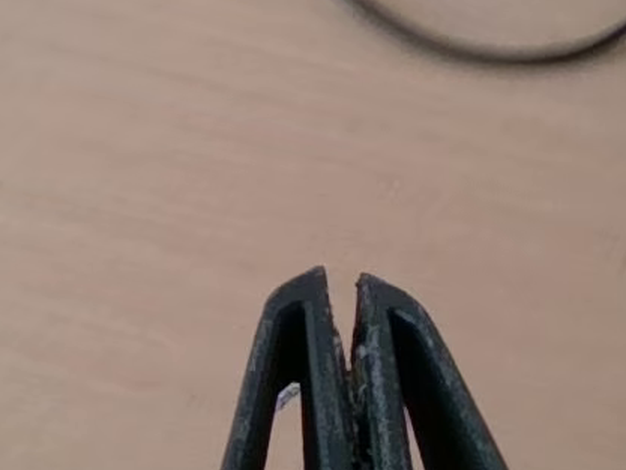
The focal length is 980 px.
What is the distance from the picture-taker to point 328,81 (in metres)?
0.395

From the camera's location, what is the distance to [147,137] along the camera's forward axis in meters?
0.379

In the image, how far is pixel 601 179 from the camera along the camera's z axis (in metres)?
0.381

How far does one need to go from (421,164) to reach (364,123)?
2.8cm

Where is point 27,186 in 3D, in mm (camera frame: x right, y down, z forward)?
(-109, -18, 367)

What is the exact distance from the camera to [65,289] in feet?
1.140

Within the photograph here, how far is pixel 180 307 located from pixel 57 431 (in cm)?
6.1

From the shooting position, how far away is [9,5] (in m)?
0.408

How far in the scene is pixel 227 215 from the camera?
1.193 feet

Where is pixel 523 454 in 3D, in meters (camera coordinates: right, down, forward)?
(0.071, 0.074, 0.326)

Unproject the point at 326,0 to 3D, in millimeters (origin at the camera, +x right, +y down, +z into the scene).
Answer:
(5, -95, 413)

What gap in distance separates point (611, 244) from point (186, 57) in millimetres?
181

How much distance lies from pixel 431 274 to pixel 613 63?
0.403ft

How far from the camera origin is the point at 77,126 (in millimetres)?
381

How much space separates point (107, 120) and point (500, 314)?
168 millimetres

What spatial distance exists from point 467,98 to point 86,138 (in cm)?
15.0

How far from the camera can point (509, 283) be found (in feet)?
1.172

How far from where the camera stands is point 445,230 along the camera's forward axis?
36.6cm
